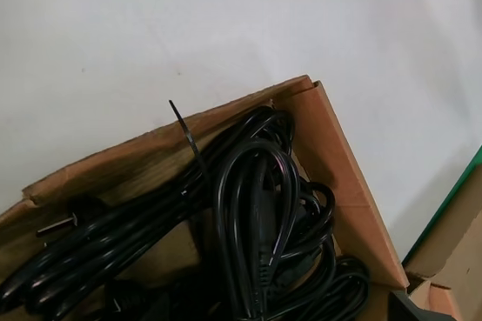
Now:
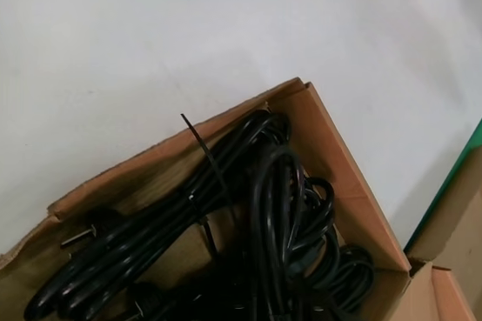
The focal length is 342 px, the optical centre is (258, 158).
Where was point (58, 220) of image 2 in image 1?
[35, 205]
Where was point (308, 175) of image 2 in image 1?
[308, 179]
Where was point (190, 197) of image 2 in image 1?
[184, 192]
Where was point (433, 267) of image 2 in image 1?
[432, 285]
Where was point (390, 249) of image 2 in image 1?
[388, 263]
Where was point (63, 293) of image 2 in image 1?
[33, 285]
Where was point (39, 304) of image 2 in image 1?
[4, 296]
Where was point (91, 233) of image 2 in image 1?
[72, 222]
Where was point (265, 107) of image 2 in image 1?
[270, 104]
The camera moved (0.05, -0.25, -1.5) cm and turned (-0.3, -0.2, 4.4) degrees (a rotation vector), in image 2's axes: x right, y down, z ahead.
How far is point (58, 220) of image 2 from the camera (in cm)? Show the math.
Same point in image 1: (35, 205)
Lens distortion: small
Without the rotation = (35, 205) rotated by (0.3, 0.2, -4.4) degrees = (41, 220)
Disparity in x = 41 - 58 = -17 px
Pixels from centre = 41 - 258 = -217 px
Depth = (focal length × move right - pixels from centre × move ahead) / disparity = (342 × 0.05 - (-217) × (-1.5)) / (-17) = (17.1 - 325.5) / (-17) = -308.4 / (-17) = 18.1 cm
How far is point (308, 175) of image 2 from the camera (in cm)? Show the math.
Same point in image 1: (308, 179)
Lens distortion: small
Without the rotation = (308, 179) rotated by (0.3, 0.2, -4.4) degrees = (311, 173)
Disparity in x = 311 - 308 = 3 px, too small to triangulate
Depth by eye ≈ 29.7 cm
